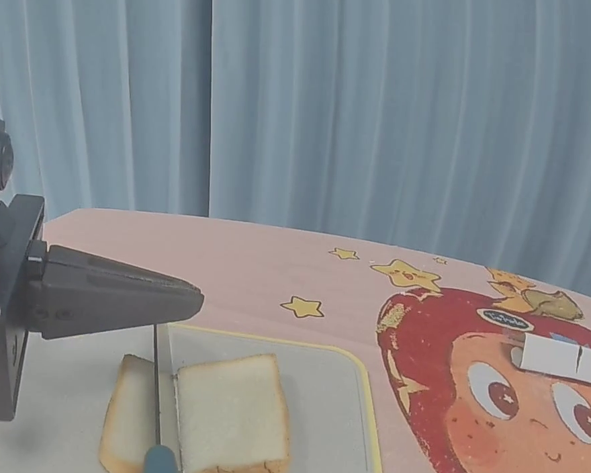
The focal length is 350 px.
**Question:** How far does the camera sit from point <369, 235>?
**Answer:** 953 mm.

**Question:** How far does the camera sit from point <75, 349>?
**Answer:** 191 mm.

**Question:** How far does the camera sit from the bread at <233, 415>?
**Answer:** 157 mm.

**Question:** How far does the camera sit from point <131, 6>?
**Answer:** 841 mm.

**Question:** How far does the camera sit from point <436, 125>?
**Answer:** 854 mm.

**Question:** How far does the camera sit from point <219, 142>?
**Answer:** 907 mm.

